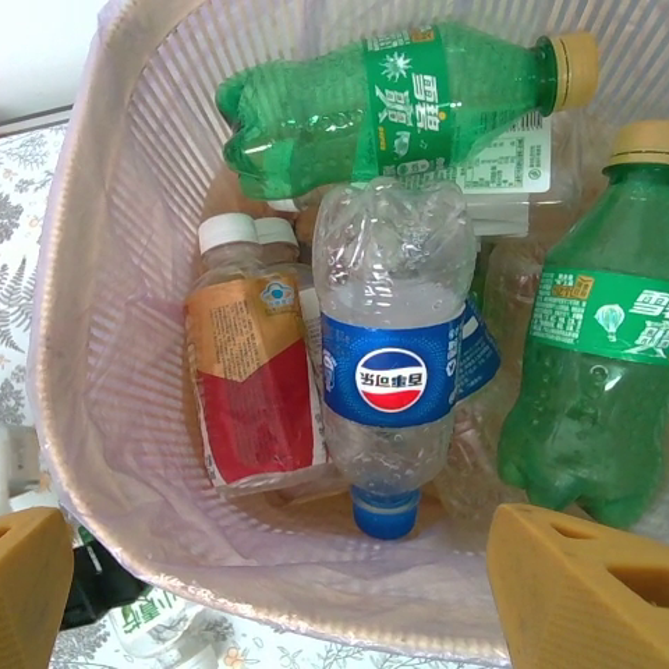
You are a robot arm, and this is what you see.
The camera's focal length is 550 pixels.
1. From the camera's spot, on which side of the green plastic bottle @ (406, 103) should I tell someone to look for the white ribbed cap @ (226, 229), left or right?
left
2. In the camera image, which way does the gripper travel when it goes straight from the white ribbed cap @ (226, 229) over to the green plastic bottle @ (406, 103): right or left?
right
3. With scissors working up from the picture's bottom, which of the green plastic bottle @ (406, 103) or the white ribbed cap @ (226, 229) do they reach first?
the white ribbed cap
